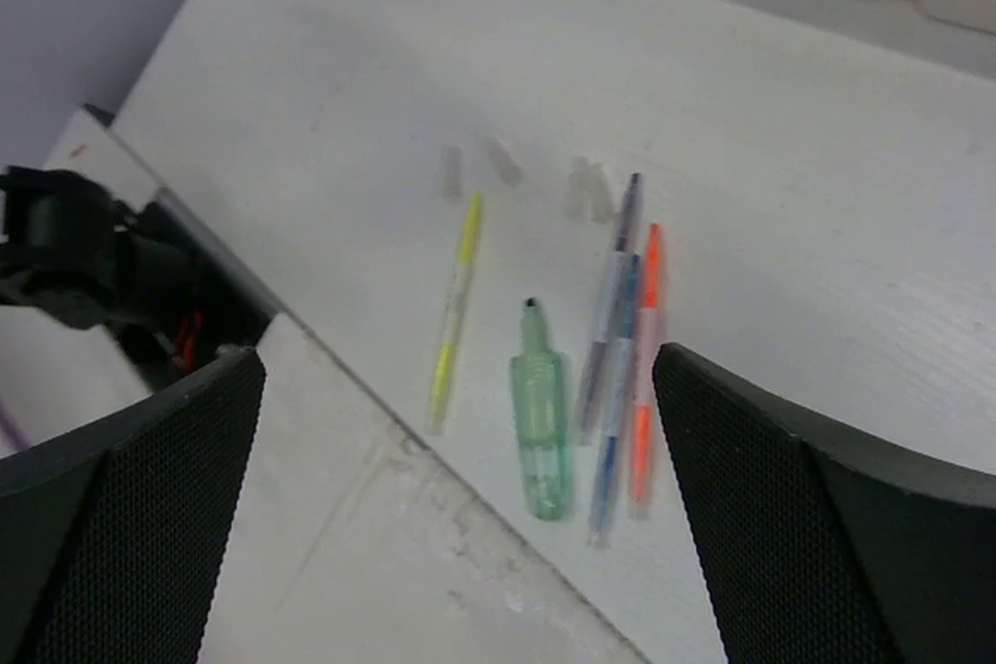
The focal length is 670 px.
Q: What's the lateral misalignment of the chunky green marker relative to the jaws? Report lengths in centimeters. Round it.
A: right 4
Q: Distance, please: fingertips to the yellow pen. Report lengths in centimeters. Round it. Number only.
A: 24
Q: Given the gripper's current pointing direction, how far ahead of the fingertips is the chunky green marker? Report lengths in centimeters. Round it. Number only.
A: 7
